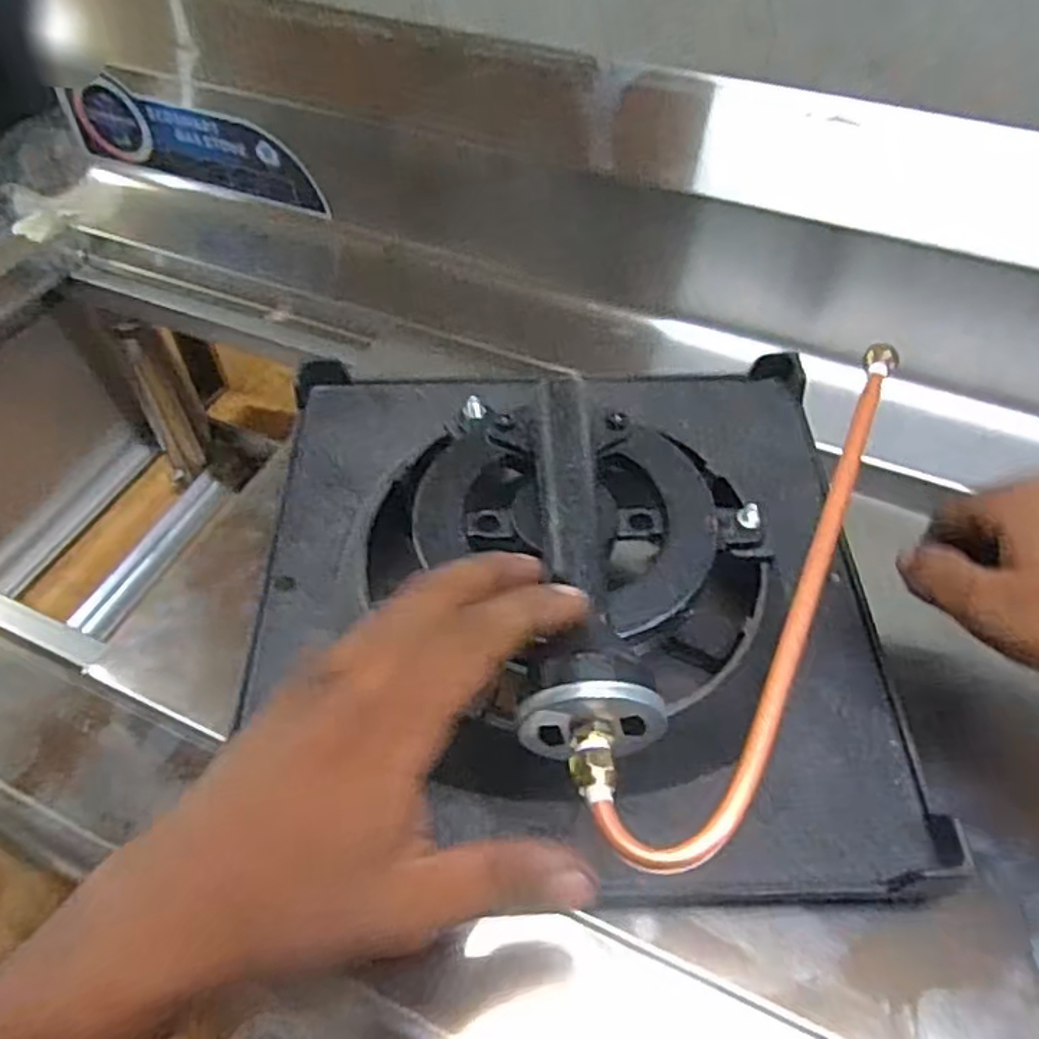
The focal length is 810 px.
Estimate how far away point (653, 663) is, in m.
0.318
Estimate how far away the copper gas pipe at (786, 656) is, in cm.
30.9
